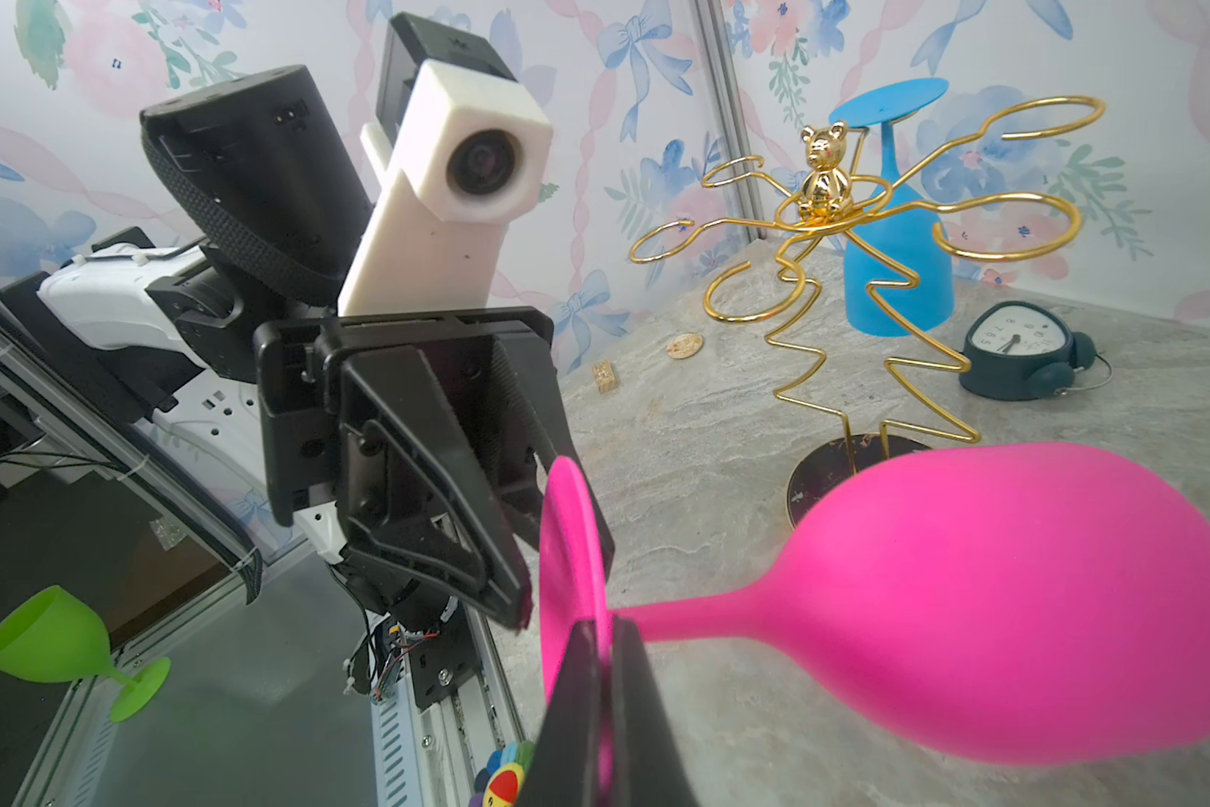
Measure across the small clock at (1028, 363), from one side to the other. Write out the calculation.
Physical size ≈ 9.2 cm
Opposite edges: (1023, 400), (1037, 306)
Size in pixels = √((1037 − 1023)² + (400 − 306)²) = 95 px
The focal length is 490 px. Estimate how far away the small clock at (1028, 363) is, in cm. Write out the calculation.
Depth = focal length × physical size ÷ size in pixels = 490 × 9.2 ÷ 95 = 47.5 cm
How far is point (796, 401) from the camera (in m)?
0.581
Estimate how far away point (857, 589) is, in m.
0.122
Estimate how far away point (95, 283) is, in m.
0.300
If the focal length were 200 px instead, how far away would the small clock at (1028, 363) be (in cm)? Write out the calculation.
Depth = focal length × physical size ÷ size in pixels = 200 × 9.2 ÷ 95 = 19.4 cm
